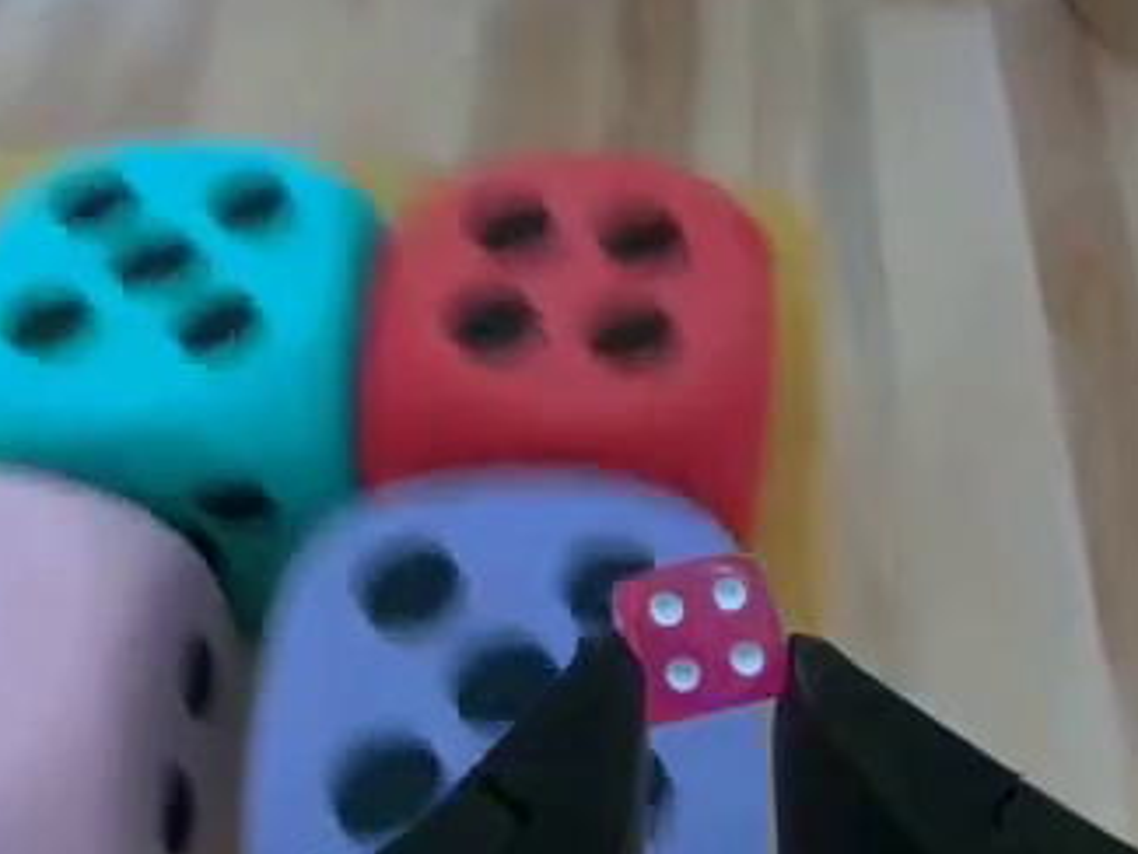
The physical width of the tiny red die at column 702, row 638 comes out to 13 mm.
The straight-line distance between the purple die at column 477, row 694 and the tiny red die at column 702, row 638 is 78 mm.
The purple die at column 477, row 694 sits 173 mm from the camera.
